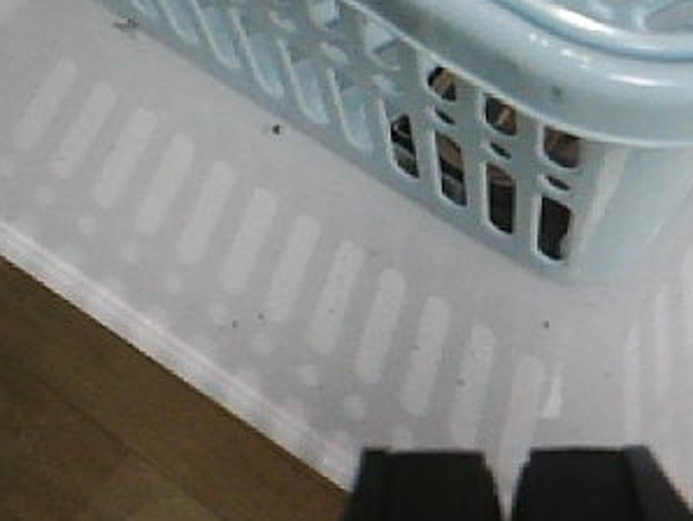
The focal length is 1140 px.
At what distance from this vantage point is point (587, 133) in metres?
0.234

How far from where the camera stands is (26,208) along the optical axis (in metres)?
0.430

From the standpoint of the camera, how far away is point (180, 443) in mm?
1212

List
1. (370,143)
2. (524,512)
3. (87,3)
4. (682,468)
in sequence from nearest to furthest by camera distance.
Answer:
(524,512) < (682,468) < (370,143) < (87,3)

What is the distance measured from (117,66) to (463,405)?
18.8 centimetres

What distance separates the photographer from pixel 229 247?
0.418 m

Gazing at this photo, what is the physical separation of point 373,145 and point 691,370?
5.29 inches

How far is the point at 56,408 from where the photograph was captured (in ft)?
4.064

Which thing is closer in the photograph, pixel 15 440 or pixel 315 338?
pixel 315 338

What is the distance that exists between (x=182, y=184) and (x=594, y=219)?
0.544 ft

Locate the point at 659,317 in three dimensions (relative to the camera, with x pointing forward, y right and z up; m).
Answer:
(0.394, 0.110, -0.020)

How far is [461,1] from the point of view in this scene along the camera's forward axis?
23.0cm

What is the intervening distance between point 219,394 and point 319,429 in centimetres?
3.6

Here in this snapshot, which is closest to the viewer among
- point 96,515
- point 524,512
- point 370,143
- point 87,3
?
point 524,512

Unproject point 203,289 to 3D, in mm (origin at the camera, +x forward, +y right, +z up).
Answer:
(412, -50, -10)

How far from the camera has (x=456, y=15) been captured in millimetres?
230

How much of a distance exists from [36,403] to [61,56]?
2.769ft

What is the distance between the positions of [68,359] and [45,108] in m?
0.845

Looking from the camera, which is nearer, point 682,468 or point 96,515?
point 682,468

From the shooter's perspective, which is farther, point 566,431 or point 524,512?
point 566,431

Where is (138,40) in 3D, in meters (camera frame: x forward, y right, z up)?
(0.455, -0.080, 0.085)

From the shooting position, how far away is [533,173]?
315 mm

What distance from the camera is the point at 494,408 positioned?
38.6 centimetres
